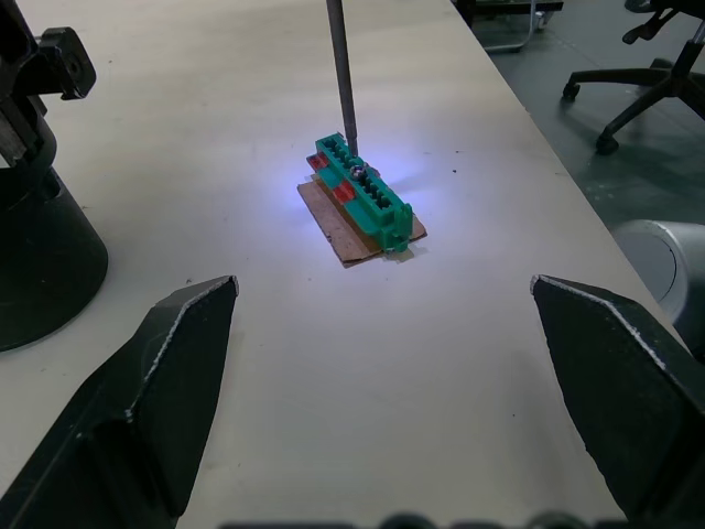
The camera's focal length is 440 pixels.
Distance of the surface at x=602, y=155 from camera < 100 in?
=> Yes.
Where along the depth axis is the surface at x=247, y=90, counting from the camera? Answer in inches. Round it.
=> 8 in.
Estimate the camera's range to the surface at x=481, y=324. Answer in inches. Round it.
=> 4 in.
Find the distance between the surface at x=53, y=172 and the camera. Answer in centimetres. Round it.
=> 11 cm.
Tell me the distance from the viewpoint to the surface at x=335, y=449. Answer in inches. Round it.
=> 4 in.
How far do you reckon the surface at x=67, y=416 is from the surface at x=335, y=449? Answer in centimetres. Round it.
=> 5 cm.
